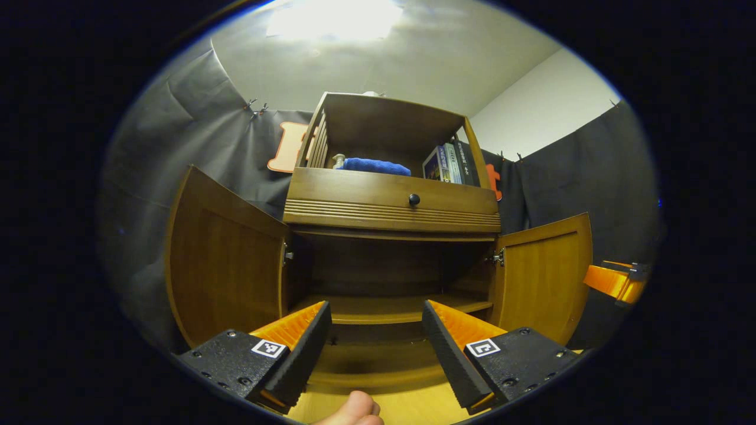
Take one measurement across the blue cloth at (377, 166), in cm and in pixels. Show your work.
True size: about 16.7 cm
Endpoints: (344, 163), (408, 169)
Size in pixels = sqrt((408 - 344)^2 + (169 - 163)^2) = 64 px
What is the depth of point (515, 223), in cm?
98.5
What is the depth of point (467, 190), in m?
0.462
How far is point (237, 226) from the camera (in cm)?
19.3
